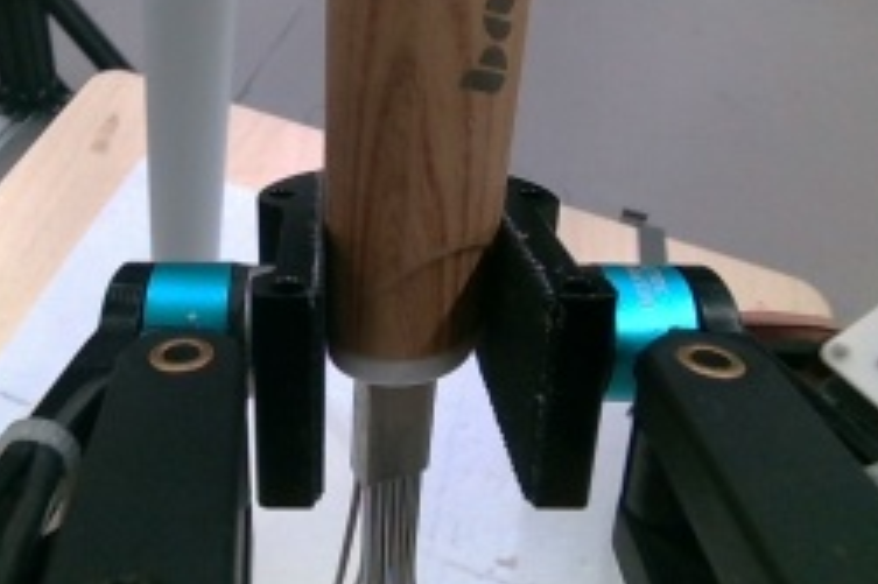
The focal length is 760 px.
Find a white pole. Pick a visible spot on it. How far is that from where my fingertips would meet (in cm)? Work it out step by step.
Where the fingertips would meet: pixel (393, 253), depth ≈ 11.4 cm
White pole: pixel (190, 12), depth ≈ 16.0 cm
Forward = object depth − fingertip depth = 16.0 − 11.4 = 4.6 cm
Right of the fingertips ≈ -3.9 cm
Down from the fingertips ≈ -4.8 cm
Distance = √(forward² + right² + down²) = √(4.6² + (-3.9)² + (-4.8)²) = 7.7 cm
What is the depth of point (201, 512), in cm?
5.4
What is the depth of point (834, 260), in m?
1.487
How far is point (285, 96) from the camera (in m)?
1.606
